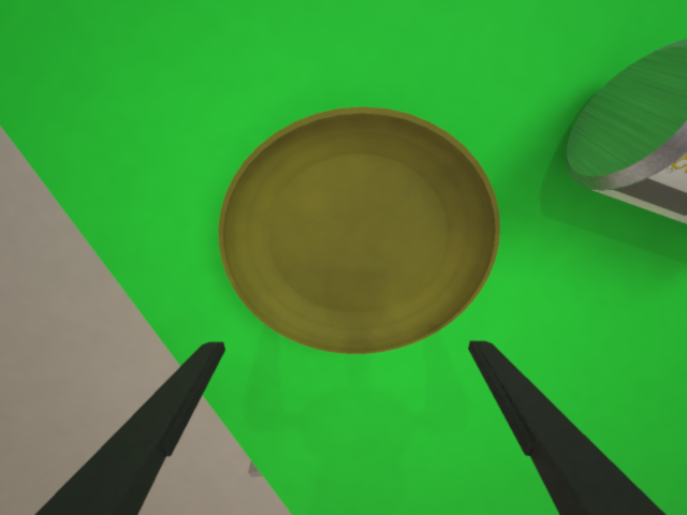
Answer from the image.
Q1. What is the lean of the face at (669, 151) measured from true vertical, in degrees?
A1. ~42°

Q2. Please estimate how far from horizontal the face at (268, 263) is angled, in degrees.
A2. ~21°

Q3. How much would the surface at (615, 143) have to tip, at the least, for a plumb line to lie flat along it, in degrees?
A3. ~0°

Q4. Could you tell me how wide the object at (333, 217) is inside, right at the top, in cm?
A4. ~14.0 cm

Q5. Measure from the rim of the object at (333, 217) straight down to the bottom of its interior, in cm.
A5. ~1.6 cm

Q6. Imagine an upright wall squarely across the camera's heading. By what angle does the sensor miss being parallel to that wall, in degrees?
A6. ~59°

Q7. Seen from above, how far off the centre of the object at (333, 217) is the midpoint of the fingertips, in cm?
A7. ~0.8 cm

